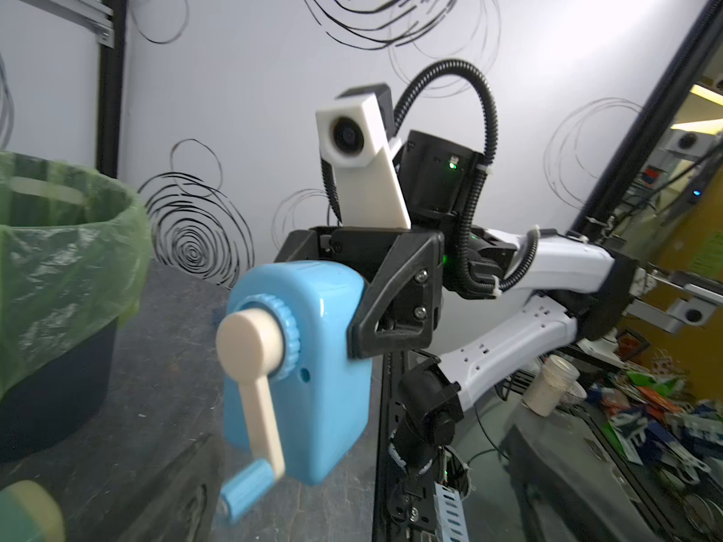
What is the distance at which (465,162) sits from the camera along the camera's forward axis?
0.24 meters

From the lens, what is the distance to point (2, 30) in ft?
1.52

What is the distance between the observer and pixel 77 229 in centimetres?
24.6

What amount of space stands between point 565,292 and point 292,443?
17.29 inches

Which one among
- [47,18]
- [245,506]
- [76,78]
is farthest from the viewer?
[76,78]

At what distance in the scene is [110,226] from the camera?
27.0 cm

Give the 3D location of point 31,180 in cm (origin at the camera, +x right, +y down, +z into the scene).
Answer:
(-36.8, -9.4, 33.9)

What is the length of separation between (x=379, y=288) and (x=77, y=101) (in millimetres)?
790

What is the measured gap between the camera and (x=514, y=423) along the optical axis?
2.103 feet

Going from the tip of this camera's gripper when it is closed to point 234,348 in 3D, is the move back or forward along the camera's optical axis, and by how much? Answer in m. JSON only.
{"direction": "forward", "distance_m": 0.017}

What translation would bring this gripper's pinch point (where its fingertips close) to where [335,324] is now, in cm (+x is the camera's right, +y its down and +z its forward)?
(-1.1, -3.1, 2.9)

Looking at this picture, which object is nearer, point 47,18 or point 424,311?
point 424,311

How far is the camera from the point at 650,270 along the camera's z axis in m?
0.62

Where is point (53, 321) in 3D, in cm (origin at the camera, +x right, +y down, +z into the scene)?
(-25.0, 3.9, 24.6)

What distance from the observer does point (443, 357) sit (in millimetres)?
434

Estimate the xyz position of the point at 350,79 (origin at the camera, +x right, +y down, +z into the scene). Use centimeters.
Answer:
(-2.2, -34.9, 59.5)

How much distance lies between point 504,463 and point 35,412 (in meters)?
0.65

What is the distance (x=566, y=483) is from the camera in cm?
6.8

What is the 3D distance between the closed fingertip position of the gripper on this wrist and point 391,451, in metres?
0.41

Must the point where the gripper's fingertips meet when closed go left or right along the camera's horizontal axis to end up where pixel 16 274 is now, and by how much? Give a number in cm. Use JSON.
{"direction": "left", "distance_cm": 25.1}

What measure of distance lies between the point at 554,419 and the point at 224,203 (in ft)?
2.96

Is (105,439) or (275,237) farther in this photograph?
(275,237)

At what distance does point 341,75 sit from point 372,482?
25.96 inches

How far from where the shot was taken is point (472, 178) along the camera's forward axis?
0.816ft

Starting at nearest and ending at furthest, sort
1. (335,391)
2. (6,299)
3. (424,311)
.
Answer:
(335,391) → (424,311) → (6,299)

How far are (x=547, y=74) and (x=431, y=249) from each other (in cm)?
59.4

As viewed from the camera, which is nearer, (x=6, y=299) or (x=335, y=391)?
(x=335, y=391)
